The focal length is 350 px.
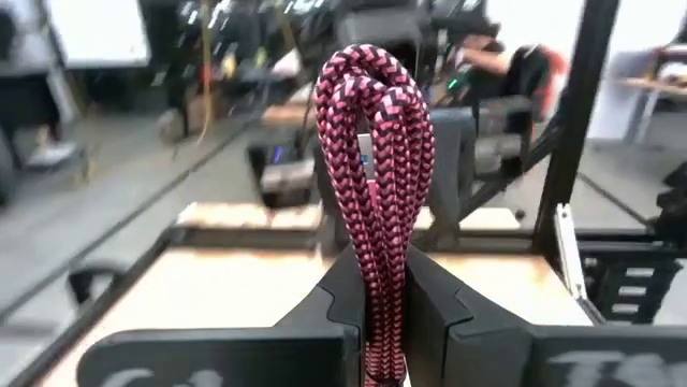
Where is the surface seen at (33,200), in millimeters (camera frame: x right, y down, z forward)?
(-2664, 31, 2924)

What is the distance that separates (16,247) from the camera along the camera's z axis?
2271mm

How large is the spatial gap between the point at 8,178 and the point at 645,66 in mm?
5772

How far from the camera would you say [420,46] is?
0.676 feet

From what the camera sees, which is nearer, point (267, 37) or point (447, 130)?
point (447, 130)

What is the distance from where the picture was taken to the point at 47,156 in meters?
3.398

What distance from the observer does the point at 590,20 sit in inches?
19.13

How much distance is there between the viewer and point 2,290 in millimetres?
1898

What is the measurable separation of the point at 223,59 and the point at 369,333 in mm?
4379

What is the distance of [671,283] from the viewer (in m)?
0.633

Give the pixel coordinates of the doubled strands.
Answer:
[383, 282]

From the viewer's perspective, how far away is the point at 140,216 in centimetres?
262.7

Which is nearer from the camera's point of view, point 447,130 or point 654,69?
point 447,130

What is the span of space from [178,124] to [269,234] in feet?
13.100

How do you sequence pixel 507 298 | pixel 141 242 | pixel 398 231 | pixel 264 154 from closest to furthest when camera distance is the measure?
pixel 398 231 → pixel 264 154 → pixel 507 298 → pixel 141 242

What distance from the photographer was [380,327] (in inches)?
3.28

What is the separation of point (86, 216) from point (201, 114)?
6.476ft

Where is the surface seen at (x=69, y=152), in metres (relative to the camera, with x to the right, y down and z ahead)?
(-2.805, -0.451, 3.472)
